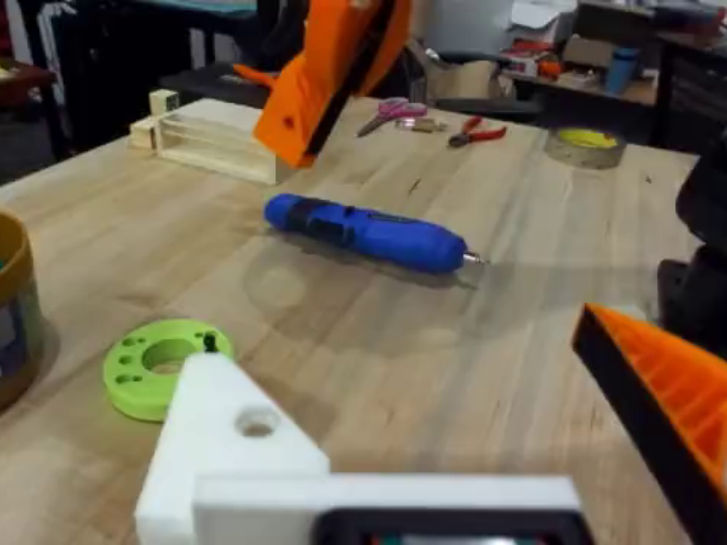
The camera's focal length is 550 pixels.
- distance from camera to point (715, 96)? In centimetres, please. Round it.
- ~138 cm
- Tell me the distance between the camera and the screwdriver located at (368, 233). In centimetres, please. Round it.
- ~52 cm
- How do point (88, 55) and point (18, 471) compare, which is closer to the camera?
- Point (18, 471)
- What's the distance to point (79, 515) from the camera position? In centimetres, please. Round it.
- ~29 cm
